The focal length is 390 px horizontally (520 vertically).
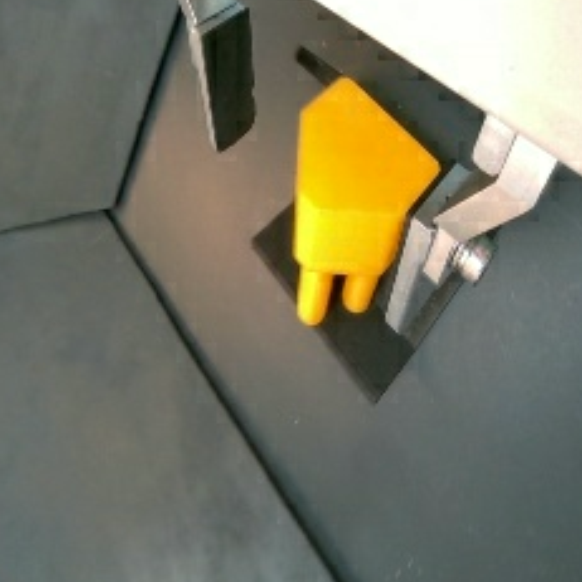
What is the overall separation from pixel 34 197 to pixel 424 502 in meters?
0.420

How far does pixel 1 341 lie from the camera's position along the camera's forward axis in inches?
14.64

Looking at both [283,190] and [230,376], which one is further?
[230,376]

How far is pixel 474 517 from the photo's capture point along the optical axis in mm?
255

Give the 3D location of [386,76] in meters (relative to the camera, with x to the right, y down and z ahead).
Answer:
(0.063, -0.106, 0.257)

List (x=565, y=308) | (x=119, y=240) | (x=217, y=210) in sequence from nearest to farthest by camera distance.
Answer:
(x=565, y=308)
(x=217, y=210)
(x=119, y=240)

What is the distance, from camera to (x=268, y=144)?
1.015ft

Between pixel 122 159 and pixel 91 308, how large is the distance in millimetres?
114

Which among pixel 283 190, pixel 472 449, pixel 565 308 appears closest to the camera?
pixel 565 308

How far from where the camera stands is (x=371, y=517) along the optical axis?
0.965 ft

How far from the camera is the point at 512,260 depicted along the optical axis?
230 millimetres

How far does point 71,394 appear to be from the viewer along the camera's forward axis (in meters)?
0.354

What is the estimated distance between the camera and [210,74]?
141mm

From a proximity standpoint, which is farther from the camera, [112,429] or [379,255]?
[112,429]

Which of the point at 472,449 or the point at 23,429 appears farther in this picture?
the point at 23,429

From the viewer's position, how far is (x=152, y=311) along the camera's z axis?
0.381 m

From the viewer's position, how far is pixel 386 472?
11.20 inches

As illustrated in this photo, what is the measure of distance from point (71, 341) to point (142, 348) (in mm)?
69

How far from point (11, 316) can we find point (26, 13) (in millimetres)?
208

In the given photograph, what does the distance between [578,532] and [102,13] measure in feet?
1.463

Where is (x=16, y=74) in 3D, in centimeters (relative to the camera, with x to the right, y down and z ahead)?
(-24.8, -14.7, 34.9)

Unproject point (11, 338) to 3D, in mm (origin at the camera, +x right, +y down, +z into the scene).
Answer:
(-267, 34, 372)

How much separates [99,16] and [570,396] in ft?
1.338
